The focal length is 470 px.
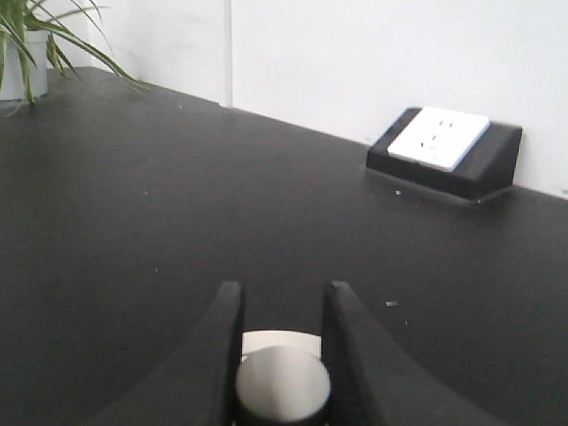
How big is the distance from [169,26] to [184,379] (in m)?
1.07

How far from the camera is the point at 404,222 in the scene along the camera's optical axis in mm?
439

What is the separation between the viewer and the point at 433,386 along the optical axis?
0.249 feet

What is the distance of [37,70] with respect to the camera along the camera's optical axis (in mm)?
923

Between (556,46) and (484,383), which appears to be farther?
(556,46)

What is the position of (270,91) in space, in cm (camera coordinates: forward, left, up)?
(82.5, 2.4, 21.8)

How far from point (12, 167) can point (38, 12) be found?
2.148 feet

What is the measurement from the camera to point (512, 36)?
0.50m

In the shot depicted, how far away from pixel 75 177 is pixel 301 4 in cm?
42.7

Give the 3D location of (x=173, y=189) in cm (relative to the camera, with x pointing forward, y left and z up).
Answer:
(50.7, 12.1, 2.6)

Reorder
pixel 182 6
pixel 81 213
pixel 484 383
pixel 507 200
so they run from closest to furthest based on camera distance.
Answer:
pixel 484 383 → pixel 81 213 → pixel 507 200 → pixel 182 6

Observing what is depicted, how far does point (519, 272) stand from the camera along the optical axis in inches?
14.12

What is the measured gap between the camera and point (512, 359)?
0.27m

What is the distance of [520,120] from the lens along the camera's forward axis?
0.52 m

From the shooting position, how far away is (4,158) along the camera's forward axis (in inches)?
23.40

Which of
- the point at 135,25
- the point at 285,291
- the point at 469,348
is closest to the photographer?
the point at 469,348

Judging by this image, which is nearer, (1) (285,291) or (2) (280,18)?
(1) (285,291)

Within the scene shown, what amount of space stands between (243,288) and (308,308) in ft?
0.17

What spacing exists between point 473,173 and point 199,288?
31.6cm

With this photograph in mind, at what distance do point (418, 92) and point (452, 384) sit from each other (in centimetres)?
43.9

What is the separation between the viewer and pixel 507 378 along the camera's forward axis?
256 millimetres

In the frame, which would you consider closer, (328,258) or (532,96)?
(328,258)

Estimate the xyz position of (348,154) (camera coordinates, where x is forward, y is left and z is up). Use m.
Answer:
(0.637, -0.088, 0.081)
